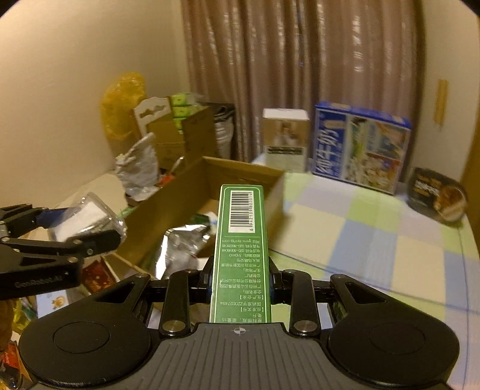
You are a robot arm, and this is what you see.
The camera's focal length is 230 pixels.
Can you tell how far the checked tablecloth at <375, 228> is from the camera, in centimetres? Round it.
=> 48 centimetres
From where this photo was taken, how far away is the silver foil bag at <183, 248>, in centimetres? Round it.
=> 41 centimetres
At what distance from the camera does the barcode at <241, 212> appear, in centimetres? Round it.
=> 13 centimetres
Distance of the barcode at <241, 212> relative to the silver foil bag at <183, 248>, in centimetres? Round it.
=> 31 centimetres
